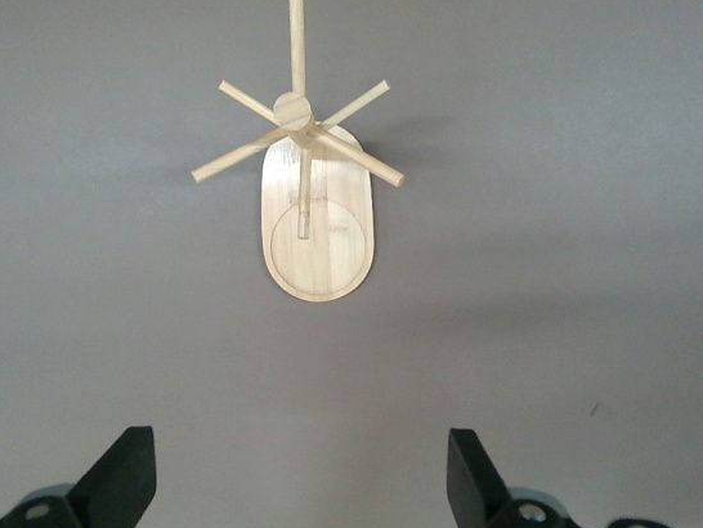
depth of the point at column 383, row 488
I need it in cm. Just the number.
Answer: 67.5
i need the depth for the point at column 168, row 459
I need it in cm. Just the number.
Answer: 66.3
Relative to the point at column 301, row 9, how far back does the point at column 376, row 116 sit in cm? Just the number.
Answer: 24.0
quick q: the point at column 0, row 451 under 150 cm from the cam?
Answer: Yes
Please report the distance between the lens and the point at column 79, row 246. I need it in cm. Just the number.
Answer: 61.8
How far is the point at column 471, row 235 from where the picture was taken in cm? Just the number.
Answer: 62.8
